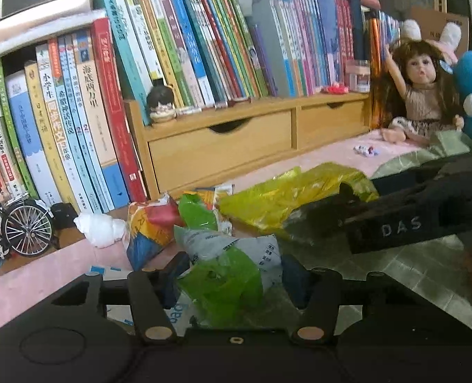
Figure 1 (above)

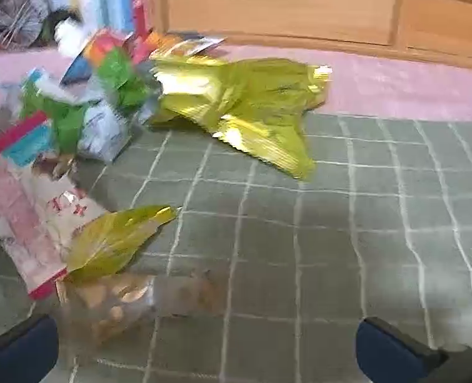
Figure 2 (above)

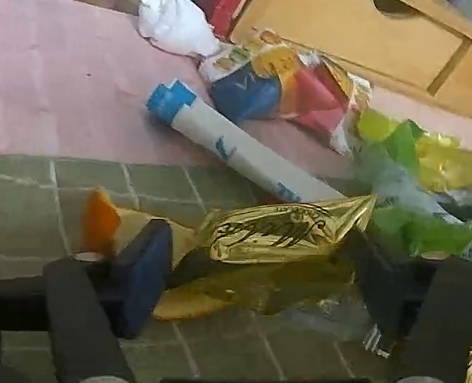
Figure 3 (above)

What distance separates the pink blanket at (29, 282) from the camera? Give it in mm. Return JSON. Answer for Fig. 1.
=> {"answer_mm": 186}
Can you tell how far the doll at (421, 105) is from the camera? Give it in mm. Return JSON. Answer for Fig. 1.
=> {"answer_mm": 403}
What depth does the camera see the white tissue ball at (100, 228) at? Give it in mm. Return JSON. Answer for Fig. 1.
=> {"answer_mm": 231}
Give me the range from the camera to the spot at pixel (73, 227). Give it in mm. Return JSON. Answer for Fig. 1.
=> {"answer_mm": 270}
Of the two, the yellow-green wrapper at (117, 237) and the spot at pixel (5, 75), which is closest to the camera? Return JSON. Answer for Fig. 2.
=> {"answer": "yellow-green wrapper at (117, 237)"}
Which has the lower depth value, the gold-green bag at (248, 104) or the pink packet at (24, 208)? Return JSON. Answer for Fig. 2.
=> {"answer": "pink packet"}
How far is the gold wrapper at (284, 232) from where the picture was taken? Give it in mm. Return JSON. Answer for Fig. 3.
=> {"answer_mm": 150}
